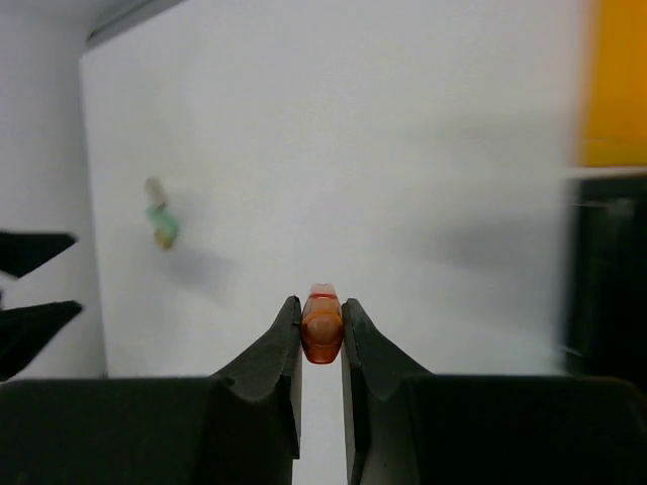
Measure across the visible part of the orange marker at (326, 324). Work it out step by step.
Real size: about 1.2 cm
Endpoints: (301, 324), (342, 324)
Size in the image = 342 - 301 = 41 px
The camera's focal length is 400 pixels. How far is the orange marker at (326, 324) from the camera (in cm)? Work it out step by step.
Depth = focal length * real size / size in the image = 400 * 1.2 / 41 = 11.7 cm
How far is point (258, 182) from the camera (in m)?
0.466
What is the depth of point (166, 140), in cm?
59.1
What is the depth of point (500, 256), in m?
0.297
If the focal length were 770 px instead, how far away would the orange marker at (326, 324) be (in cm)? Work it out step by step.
Depth = focal length * real size / size in the image = 770 * 1.2 / 41 = 22.5 cm
